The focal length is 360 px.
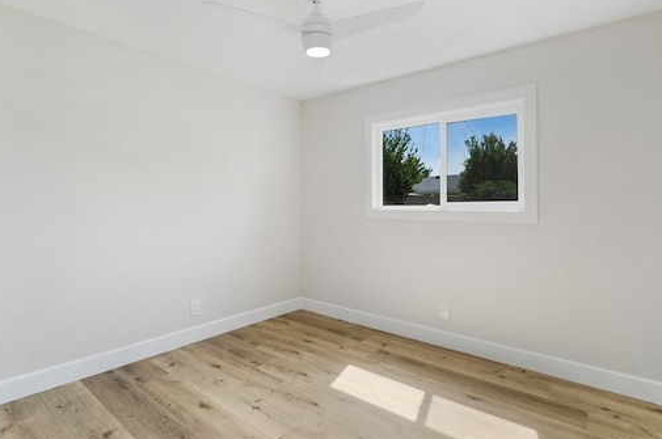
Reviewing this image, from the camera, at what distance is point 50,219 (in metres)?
2.55

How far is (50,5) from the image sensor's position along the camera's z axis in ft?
7.53

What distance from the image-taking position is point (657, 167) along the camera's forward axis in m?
2.04

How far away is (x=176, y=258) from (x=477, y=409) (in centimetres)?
254

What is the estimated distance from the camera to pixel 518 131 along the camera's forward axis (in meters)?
2.67

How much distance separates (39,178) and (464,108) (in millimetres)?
3080

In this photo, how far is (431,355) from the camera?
9.54 ft

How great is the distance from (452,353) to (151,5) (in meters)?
3.24

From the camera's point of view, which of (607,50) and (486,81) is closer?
(607,50)

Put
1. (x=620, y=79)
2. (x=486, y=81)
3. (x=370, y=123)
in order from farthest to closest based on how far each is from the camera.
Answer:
(x=370, y=123), (x=486, y=81), (x=620, y=79)

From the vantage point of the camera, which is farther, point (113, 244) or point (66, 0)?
point (113, 244)

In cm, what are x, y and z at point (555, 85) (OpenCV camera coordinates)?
(158, -94, 238)

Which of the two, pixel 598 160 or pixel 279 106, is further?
pixel 279 106

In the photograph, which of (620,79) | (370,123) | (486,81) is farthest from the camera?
(370,123)

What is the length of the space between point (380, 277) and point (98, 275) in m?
2.28

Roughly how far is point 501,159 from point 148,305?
3.06 m

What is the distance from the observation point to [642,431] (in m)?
1.86

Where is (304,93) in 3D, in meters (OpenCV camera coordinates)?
(-0.27, -1.37, 3.88)

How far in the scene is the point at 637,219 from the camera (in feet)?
6.96

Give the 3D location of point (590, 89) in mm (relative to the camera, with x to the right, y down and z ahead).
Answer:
(1734, -866, 2242)

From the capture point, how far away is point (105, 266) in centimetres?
281

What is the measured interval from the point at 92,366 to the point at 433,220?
2.78m

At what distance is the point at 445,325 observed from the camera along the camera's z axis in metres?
3.06
